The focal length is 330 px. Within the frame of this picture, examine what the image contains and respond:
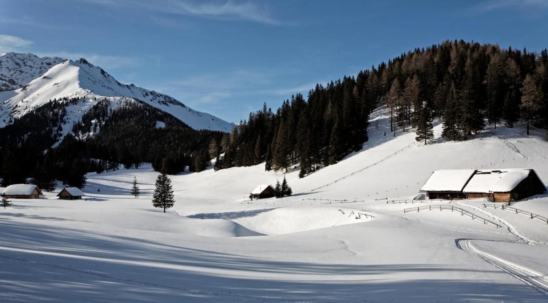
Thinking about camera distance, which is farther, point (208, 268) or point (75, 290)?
point (208, 268)

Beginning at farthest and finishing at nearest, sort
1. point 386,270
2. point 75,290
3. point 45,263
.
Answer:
point 386,270, point 45,263, point 75,290

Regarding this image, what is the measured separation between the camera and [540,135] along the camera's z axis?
71264 mm

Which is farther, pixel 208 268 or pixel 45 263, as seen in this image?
pixel 208 268

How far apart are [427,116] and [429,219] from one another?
42.4m

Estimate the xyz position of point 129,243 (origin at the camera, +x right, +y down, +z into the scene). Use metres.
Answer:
(-8.96, 5.68, 20.56)

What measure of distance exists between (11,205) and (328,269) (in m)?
53.4

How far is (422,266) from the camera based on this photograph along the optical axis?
57.1ft

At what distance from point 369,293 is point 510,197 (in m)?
43.9

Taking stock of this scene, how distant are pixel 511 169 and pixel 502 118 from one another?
36.9m

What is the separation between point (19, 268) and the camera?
10.3 meters

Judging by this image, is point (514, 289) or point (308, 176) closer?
point (514, 289)

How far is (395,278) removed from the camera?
14531 mm

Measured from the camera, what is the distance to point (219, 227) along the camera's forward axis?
126 ft

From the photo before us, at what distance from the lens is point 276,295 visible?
10889 millimetres

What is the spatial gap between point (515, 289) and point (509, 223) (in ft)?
92.8

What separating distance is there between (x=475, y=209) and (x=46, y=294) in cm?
4655

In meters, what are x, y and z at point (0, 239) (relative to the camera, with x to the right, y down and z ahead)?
(-13.18, 4.27, 16.00)

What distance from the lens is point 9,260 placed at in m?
11.2

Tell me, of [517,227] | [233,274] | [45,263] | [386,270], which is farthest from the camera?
[517,227]

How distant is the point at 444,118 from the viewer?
3052 inches

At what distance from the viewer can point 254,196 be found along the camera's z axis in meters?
69.9

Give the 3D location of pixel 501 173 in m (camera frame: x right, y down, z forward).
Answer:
(33.39, 3.30, 48.63)
